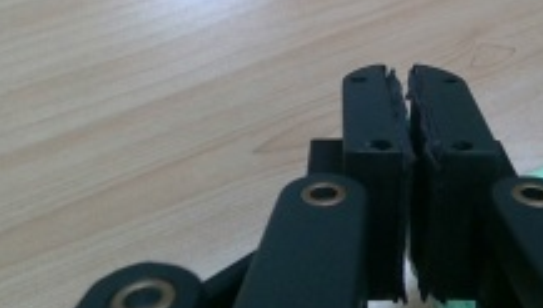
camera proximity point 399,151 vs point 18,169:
point 399,151
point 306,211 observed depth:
7.4 centimetres
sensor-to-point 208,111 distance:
26.1 centimetres
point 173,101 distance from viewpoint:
26.5 centimetres
